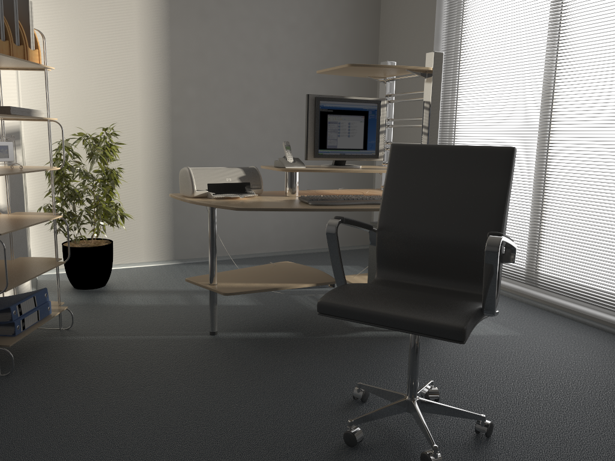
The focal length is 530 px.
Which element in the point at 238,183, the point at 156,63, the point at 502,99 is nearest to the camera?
the point at 238,183

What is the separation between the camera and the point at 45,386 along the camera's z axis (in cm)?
225

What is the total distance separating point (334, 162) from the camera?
3.26 meters

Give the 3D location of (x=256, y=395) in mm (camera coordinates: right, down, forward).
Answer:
(-211, 687, 2210)

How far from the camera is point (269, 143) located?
4.67 metres

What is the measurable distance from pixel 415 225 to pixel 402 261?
0.16 meters

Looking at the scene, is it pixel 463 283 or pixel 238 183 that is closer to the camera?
pixel 463 283

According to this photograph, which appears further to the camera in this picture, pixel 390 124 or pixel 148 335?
pixel 390 124

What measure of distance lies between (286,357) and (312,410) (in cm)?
53

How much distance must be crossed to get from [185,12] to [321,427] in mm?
3441

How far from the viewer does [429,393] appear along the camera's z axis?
2.17 metres

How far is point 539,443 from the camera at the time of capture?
191 centimetres

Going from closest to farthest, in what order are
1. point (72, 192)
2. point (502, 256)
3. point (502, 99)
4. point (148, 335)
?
point (502, 256)
point (148, 335)
point (72, 192)
point (502, 99)

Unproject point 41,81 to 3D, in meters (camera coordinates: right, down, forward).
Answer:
(-1.91, -1.07, 3.83)

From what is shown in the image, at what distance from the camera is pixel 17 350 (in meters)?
2.61

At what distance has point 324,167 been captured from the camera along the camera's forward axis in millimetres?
3155

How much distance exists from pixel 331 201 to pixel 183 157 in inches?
82.0

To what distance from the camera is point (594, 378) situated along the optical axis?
245cm

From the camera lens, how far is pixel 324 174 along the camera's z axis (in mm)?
4958

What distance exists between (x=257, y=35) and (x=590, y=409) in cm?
366

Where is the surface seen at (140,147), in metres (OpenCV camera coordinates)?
(-1.32, -0.65, 4.20)

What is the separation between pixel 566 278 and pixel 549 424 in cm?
174
